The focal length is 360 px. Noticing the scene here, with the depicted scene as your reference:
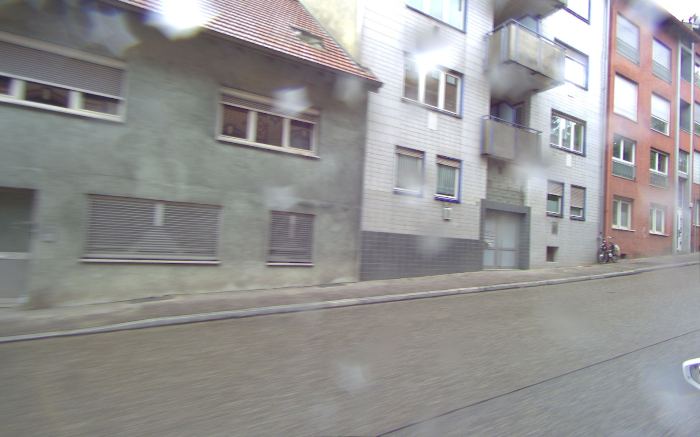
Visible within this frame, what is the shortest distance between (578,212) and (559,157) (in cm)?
264

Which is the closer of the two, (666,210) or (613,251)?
(613,251)

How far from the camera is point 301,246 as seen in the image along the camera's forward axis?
908 centimetres

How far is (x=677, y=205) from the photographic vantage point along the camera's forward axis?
20333 mm

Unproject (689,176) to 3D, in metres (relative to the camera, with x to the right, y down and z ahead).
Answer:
(19.62, -2.52, 20.91)

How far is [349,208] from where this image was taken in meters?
9.57

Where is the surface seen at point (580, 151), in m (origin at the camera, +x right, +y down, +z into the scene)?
(9.72, -2.87, 15.30)

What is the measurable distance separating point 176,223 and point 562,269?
12266 millimetres

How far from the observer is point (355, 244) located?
963 centimetres

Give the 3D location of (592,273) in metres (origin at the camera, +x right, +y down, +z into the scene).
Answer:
(8.17, 1.72, 12.22)

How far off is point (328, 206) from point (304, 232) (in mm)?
888

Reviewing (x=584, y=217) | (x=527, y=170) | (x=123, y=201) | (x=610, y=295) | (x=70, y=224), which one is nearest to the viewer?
(x=70, y=224)

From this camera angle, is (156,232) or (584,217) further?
(584,217)

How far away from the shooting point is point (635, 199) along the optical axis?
1760 cm

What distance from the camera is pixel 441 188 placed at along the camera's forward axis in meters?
11.6

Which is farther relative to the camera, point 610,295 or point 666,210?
point 666,210

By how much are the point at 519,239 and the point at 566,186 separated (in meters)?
3.51

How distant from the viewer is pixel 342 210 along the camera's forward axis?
949cm

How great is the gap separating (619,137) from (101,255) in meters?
20.8

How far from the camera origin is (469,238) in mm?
11926

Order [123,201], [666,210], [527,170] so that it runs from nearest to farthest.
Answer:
[123,201] → [527,170] → [666,210]

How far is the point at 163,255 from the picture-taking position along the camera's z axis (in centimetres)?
751

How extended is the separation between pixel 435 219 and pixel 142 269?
7.96 metres
